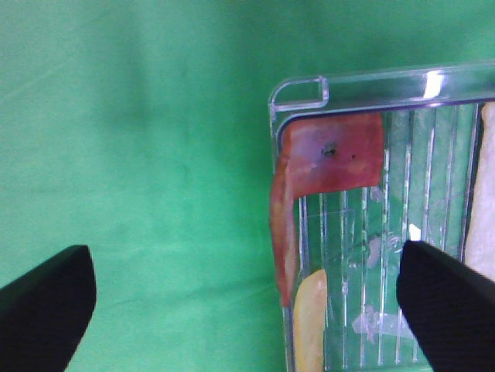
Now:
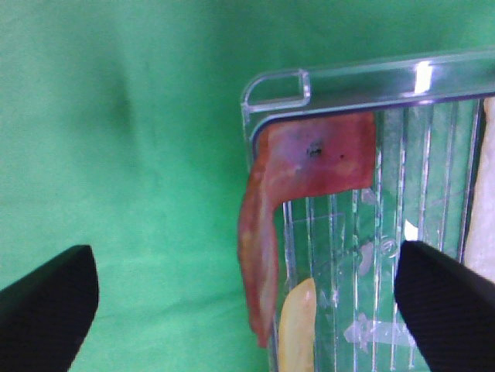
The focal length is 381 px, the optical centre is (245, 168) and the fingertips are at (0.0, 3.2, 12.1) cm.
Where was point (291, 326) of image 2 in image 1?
[304, 313]
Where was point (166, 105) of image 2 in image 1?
[199, 107]
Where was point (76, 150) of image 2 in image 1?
[116, 146]
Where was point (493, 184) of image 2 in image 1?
[491, 185]
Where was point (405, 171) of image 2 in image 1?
[410, 172]
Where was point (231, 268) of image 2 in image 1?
[250, 258]
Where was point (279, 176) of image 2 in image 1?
[297, 172]
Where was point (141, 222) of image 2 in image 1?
[171, 213]
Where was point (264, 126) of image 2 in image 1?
[288, 123]
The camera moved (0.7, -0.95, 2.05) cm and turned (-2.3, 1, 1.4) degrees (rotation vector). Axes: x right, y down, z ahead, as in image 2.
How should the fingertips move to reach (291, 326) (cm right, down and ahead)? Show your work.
Match in image 1: (304, 313)
Lens distortion: small
Corrected for the turn = (304, 313) rotated by (2.3, -1, -1.4) degrees = (300, 294)
Disparity in y = 294 - 326 = -32 px
Pixels from centre = 294 - 168 = 126 px
Depth = (focal length * move down - pixels from centre * move ahead) / disparity = (381 * (-0.95) - 126 * 2.05) / (-32) = (-361.95 - 258.3) / (-32) = -620.25 / (-32) = 19.4 cm
Right of the camera = (x - centre x) * depth / focal length = (291 - 245) * 19.4 / 381 = 2.3 cm
Down from the camera = (y - centre y) * depth / focal length = (326 - 168) * 19.4 / 381 = 8.0 cm
From the fingertips = (right, down, depth) - fingertips = (2.3, 8.0, 19.4) - (0.0, 3.2, 12.1) = (2.3, 4.8, 7.3) cm
If I closed now, would that point be between the fingertips? no
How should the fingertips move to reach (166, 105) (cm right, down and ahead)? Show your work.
Match in image 1: (199, 107)
Lens distortion: small
Corrected for the turn = (199, 107) rotated by (2.3, -1, -1.4) degrees = (190, 92)
Disparity in x = 190 - 166 = 24 px
Pixels from centre = 190 - 245 = -55 px
Depth = (focal length * move right - pixels from centre * move ahead) / disparity = (381 * 0.7 - (-55) * 2.05) / 24 = (266.7 - (-112.75)) / 24 = 379.45 / 24 = 15.8 cm
Right of the camera = (x - centre x) * depth / focal length = (166 - 245) * 15.8 / 381 = -3.3 cm
Down from the camera = (y - centre y) * depth / focal length = (105 - 168) * 15.8 / 381 = -2.6 cm
From the fingertips = (right, down, depth) - fingertips = (-3.3, -2.6, 15.8) - (0.0, 3.2, 12.1) = (-3.3, -5.8, 3.7) cm
If I closed now, would that point be between the fingertips? no
